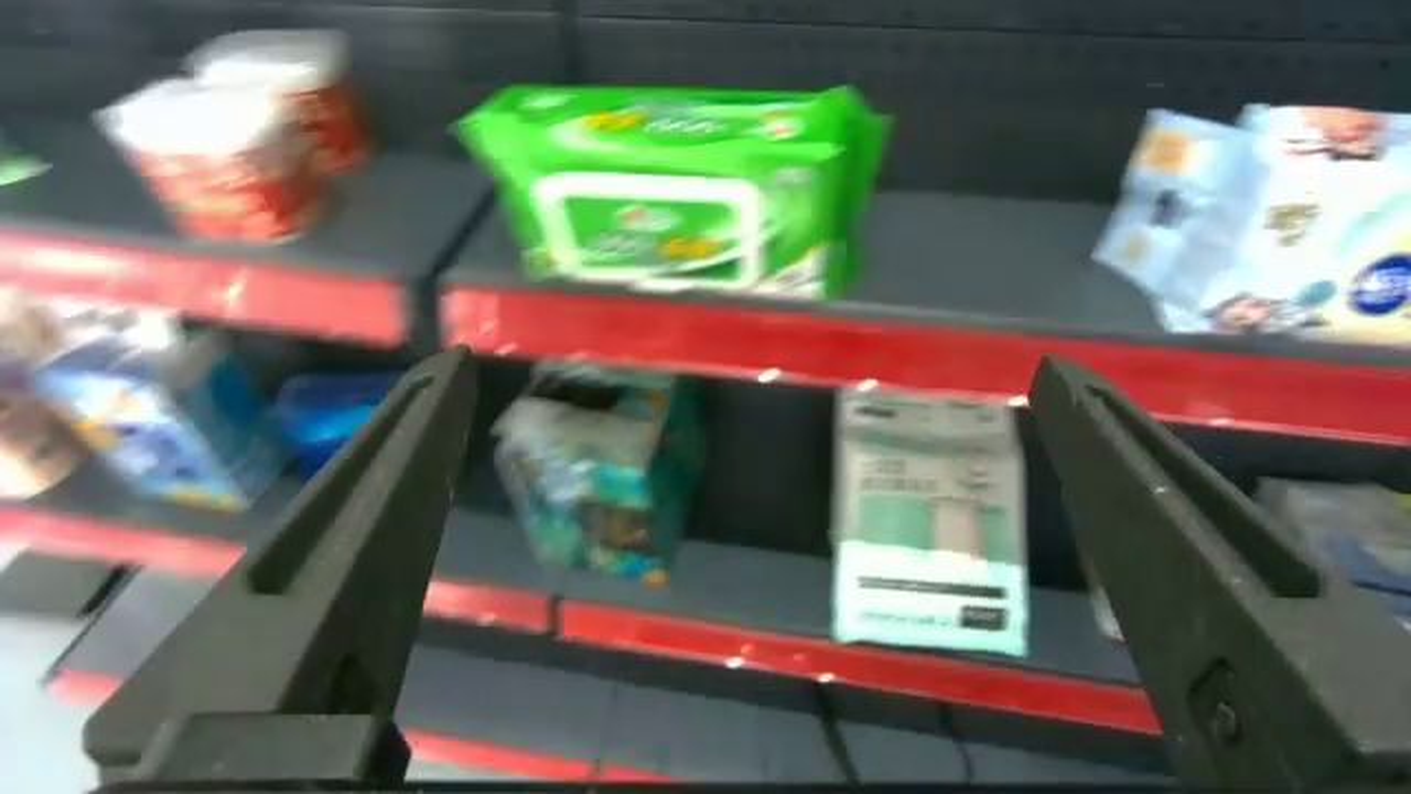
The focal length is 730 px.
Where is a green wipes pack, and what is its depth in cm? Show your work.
Location: (671, 188)
Opposite edges: (503, 192), (869, 192)
Size in pixels = 869 − 503 = 366 px
Real size ≈ 19.3 cm
Distance = focal length × real size / size in pixels = 730 × 19.3 / 366 = 38.5 cm
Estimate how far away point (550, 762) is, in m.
0.92
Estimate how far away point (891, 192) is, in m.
0.50
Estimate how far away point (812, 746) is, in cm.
93.0
